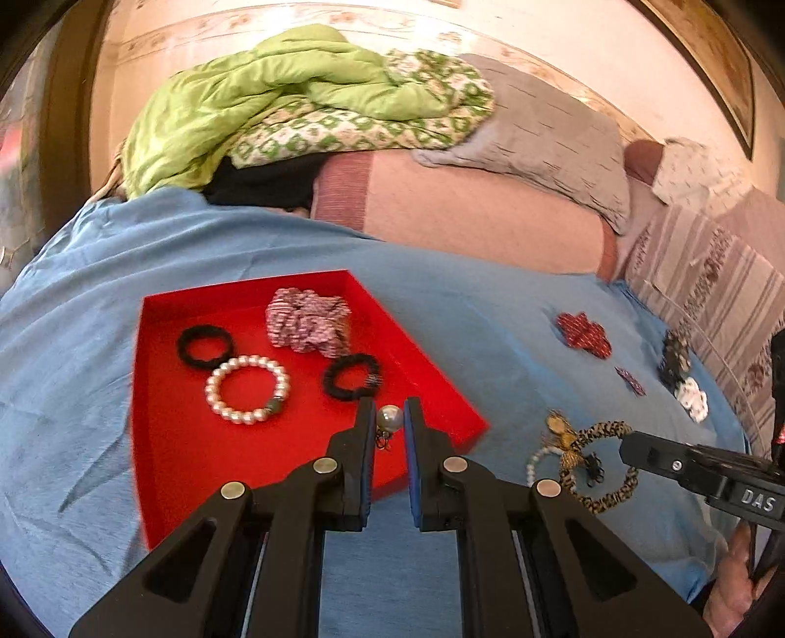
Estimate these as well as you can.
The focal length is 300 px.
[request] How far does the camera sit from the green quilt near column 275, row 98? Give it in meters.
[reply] The green quilt near column 275, row 98 sits about 0.473 meters away.
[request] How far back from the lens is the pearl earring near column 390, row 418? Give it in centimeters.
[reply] Estimated at 11.2 centimeters.
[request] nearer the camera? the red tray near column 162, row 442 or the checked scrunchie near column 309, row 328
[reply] Pretty sure it's the red tray.
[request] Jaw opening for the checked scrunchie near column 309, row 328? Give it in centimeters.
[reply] 8.3 centimeters
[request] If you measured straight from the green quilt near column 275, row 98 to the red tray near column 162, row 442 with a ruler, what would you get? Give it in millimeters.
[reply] About 659 millimeters, straight-line.
